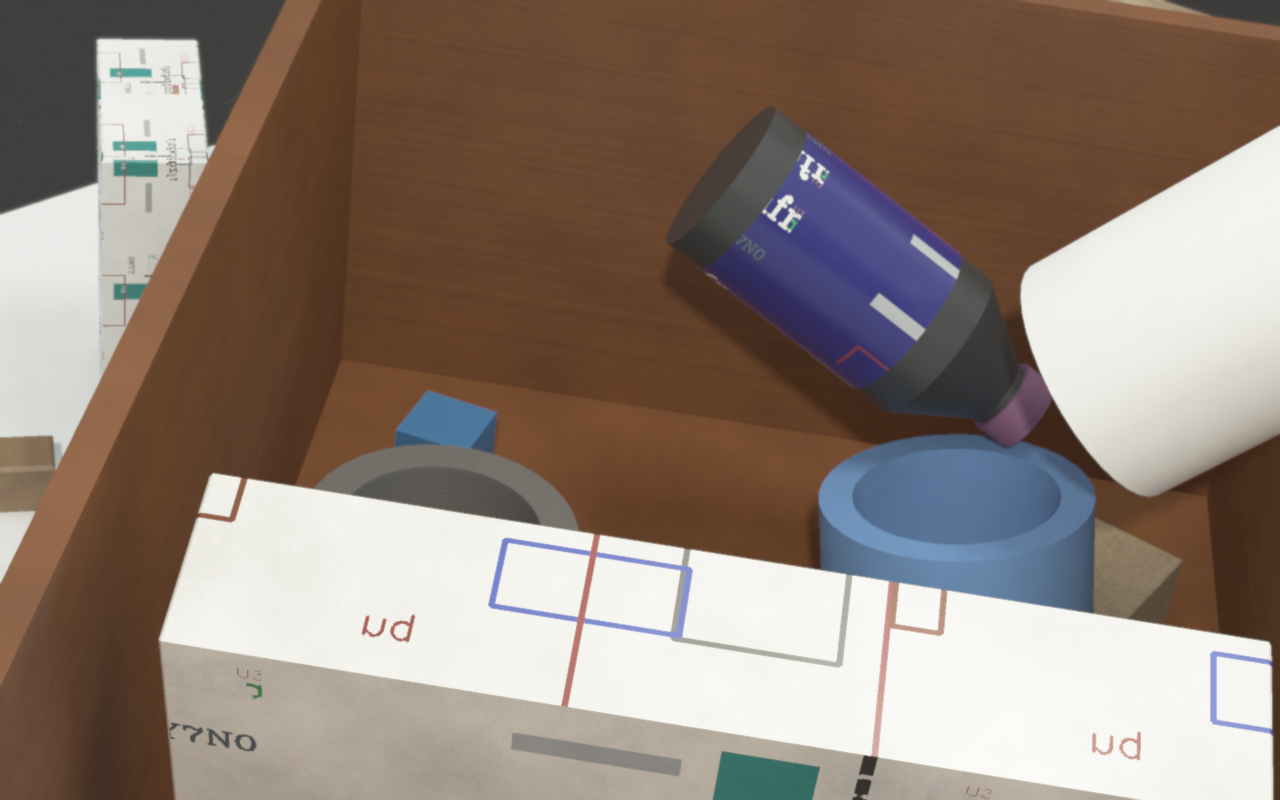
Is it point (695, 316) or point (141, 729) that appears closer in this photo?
point (141, 729)

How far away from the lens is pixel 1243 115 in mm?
1060

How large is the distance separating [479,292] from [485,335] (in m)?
0.02

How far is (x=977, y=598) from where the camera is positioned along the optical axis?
2.503 feet

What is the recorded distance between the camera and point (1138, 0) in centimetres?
217.2

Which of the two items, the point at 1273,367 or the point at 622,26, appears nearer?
the point at 1273,367

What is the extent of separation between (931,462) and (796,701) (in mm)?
309

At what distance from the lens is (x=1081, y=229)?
1097 millimetres

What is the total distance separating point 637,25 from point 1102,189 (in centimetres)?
19.7

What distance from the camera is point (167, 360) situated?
0.81 m

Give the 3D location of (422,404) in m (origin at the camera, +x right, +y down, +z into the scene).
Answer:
(-0.088, 0.002, 1.104)

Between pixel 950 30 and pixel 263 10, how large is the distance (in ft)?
6.55

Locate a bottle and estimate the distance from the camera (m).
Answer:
(856,281), 0.977 m

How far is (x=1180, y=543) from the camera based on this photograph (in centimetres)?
113.6

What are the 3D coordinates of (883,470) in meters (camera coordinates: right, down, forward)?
(0.092, 0.027, 1.023)

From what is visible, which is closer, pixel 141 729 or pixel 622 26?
pixel 141 729

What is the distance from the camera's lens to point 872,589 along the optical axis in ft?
2.50

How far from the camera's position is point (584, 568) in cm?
75.9
